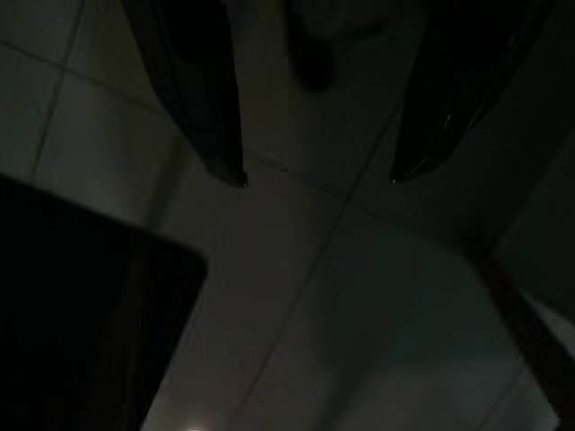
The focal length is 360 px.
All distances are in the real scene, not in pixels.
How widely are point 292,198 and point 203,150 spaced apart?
640mm

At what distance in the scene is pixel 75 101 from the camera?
26.27 inches

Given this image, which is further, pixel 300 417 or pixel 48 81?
pixel 300 417

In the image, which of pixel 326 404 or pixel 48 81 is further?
pixel 326 404

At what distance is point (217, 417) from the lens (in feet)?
2.973

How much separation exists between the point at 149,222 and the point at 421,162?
716mm

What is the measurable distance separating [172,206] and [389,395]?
0.701 m

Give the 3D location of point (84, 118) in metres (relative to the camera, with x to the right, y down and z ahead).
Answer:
(-0.382, -0.182, 0.676)

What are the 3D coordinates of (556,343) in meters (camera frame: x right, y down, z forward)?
(0.364, 0.173, 0.482)

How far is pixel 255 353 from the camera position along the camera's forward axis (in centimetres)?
85.1

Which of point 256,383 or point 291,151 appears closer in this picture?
point 291,151

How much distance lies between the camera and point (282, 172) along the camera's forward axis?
711 mm

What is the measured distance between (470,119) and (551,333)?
1.864 feet

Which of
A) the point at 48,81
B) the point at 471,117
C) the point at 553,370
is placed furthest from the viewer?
the point at 48,81

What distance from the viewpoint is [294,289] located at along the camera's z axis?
80.2 centimetres

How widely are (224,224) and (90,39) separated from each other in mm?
409

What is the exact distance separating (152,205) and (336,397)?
645mm

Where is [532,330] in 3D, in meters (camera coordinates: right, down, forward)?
(0.349, 0.165, 0.508)

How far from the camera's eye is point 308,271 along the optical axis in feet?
2.586

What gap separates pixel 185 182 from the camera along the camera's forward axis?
2.338 feet

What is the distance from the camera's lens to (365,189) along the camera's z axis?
728mm

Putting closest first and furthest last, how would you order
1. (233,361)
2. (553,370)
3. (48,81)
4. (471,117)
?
1. (471,117)
2. (553,370)
3. (48,81)
4. (233,361)

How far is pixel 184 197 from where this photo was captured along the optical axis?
72.1 centimetres
